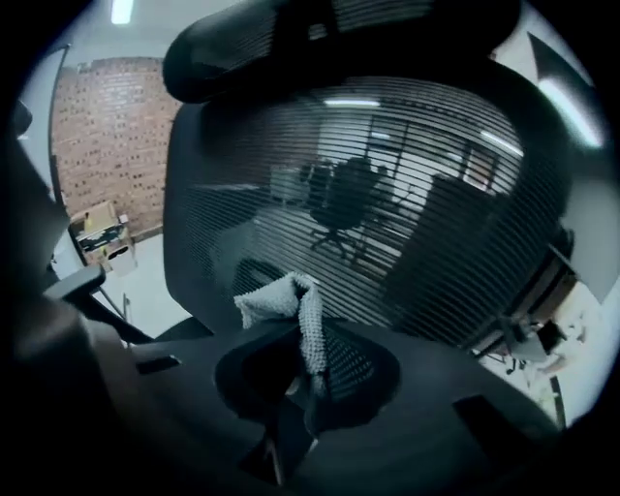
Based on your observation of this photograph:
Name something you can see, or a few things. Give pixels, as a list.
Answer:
- grey cloth [291, 302]

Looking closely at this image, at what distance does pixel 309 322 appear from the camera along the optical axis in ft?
0.304
